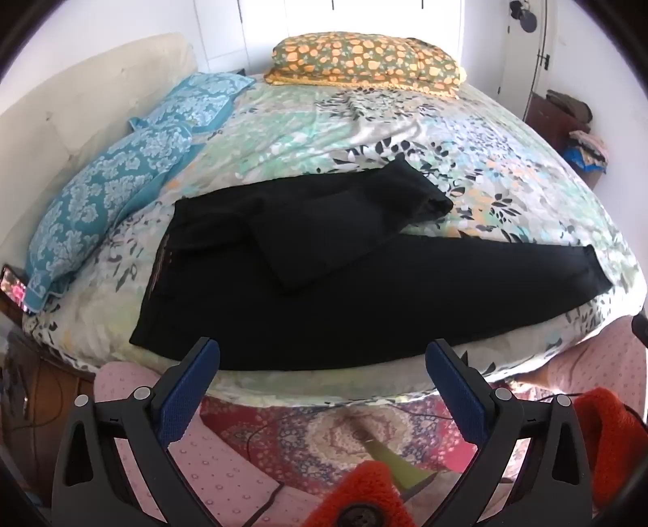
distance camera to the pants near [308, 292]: 32.9 centimetres.
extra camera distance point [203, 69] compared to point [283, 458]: 94.3 centimetres.
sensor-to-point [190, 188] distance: 51.3 centimetres.
